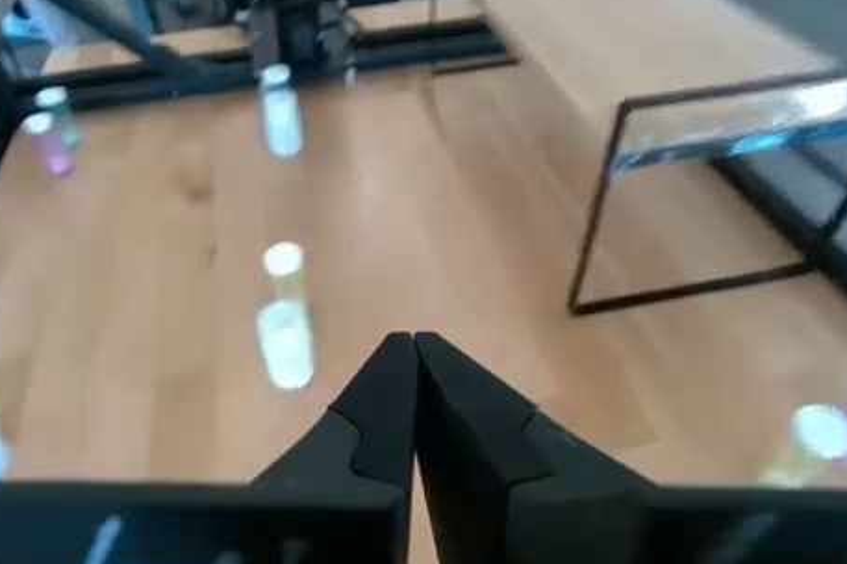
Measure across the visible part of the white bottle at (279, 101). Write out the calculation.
True size ~ 10.0 cm
Endpoints: (275, 65), (286, 157)
Size in the image = sqrt((286 - 275)**2 + (157 - 65)**2) = 93 px
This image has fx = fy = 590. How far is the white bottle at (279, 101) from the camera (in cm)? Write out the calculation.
Distance = focal length * true size / size in the image = 590 * 10.0 / 93 = 63.4 cm
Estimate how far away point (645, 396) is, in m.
0.40
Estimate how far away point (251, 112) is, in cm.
69.9
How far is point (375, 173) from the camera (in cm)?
60.1
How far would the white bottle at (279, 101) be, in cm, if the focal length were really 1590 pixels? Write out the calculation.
Distance = focal length * true size / size in the image = 1590 * 10.0 / 93 = 171.0 cm
